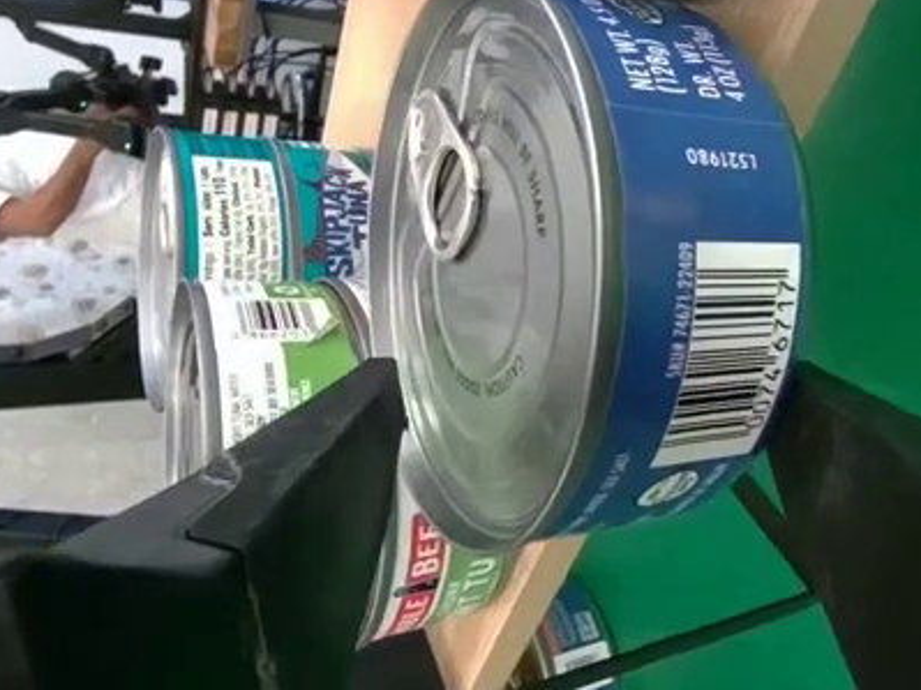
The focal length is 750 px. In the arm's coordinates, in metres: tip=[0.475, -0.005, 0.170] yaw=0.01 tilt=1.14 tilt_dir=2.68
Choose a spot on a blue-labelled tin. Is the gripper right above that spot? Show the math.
Blue-labelled tin: pixel (589, 252)
Going straight down, the gripper lands at: (598, 397)
Offset right in the image ≈ 0.023 m
Offset up in the image ≈ 0.019 m
Image right, in the arm's axes = (cos(yaw), sin(yaw)) = (cos(0.01), sin(0.01)) = (1.000, 0.010)
Image up, in the arm's axes = (-sin(yaw), cos(yaw)) = (-0.010, 1.000)
Move = offset right × image right + offset up × image up = 0.023 × (1.000, 0.010) + 0.019 × (-0.010, 1.000) = (0.023, 0.019) m
New position = tip + move = (0.475, -0.005) + (0.023, 0.019) = (0.498, 0.014) m
Distance to move = √(0.023² + 0.019²) = 0.030 m
Lined up (within 0.02 m)? 0.030 ≥ 0.02, so no
